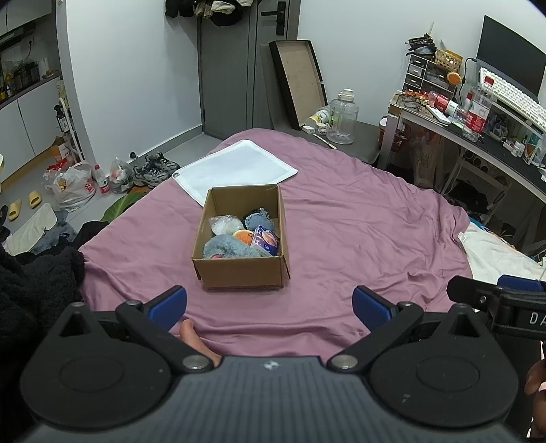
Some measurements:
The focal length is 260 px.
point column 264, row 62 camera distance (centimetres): 87
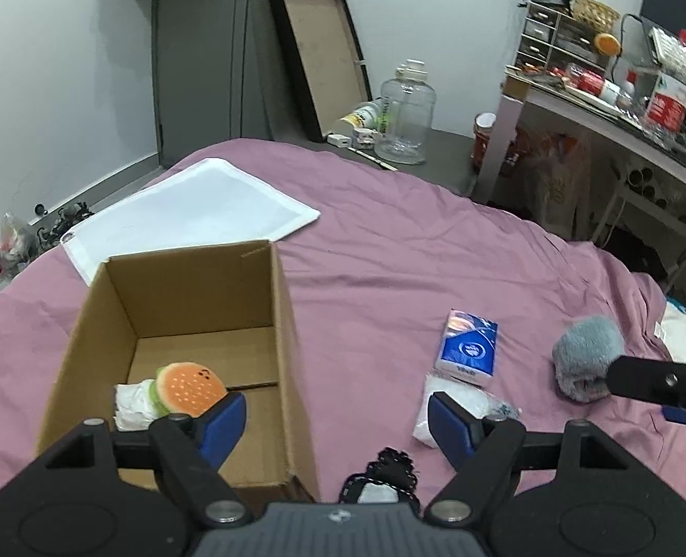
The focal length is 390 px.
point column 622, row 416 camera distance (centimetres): 31
